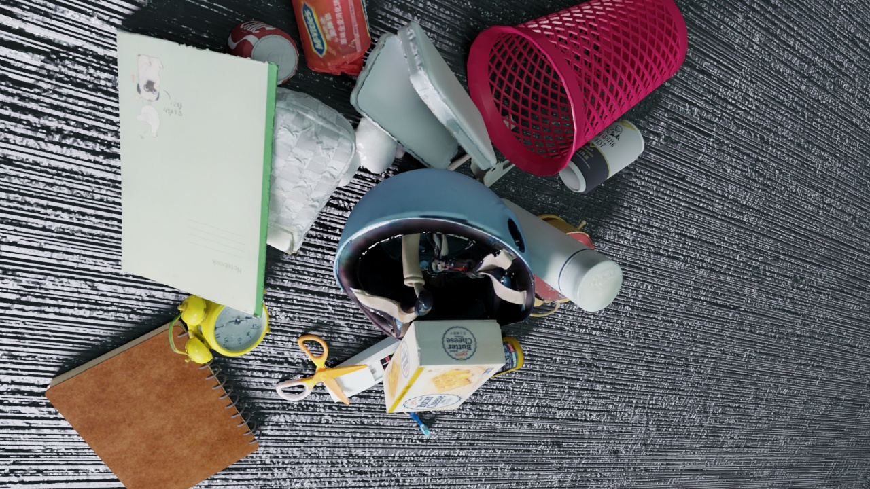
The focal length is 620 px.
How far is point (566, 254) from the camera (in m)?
0.77
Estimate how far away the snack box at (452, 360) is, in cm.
79.2
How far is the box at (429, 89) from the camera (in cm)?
71.8
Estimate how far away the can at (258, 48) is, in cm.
61.8
